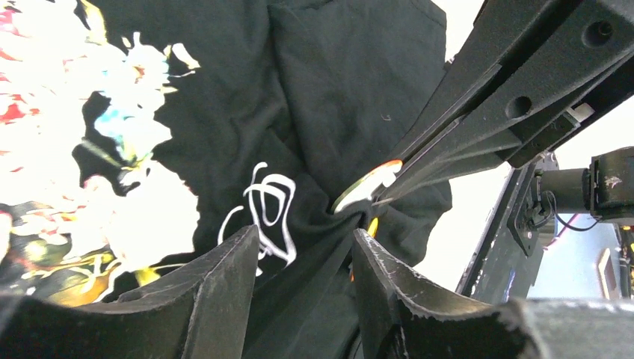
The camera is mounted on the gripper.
What's the distance from my viewpoint to the spot at pixel (x=567, y=235)? (Unit: mm) A rough figure will do.
Answer:
557
Distance from the brooch at (x=369, y=183) to the spot at pixel (x=567, y=235)? (Unit: mm) A rough figure will do.
Answer:
580
For this image, is the brooch at (x=369, y=183) less than 400mm away from the camera? (Y/N)
Answer:
Y
Along the viewing direction, how far away is the spot at pixel (x=100, y=71)? (Unit: mm) A rough figure will do.
Answer:
156
Tell me the distance from the viewpoint to the spot at pixel (x=511, y=188). (Unit: mm) A rough figure will do.
Answer:
430
How far do you reckon the spot at pixel (x=511, y=188) is from the spot at pixel (x=174, y=321)? (Unit: mm) A rough figure will do.
Answer:
465
How far is the spot at pixel (x=540, y=37) away from the spot at pixel (x=100, y=71)? (Unit: mm) A rough figure will do.
Answer:
197
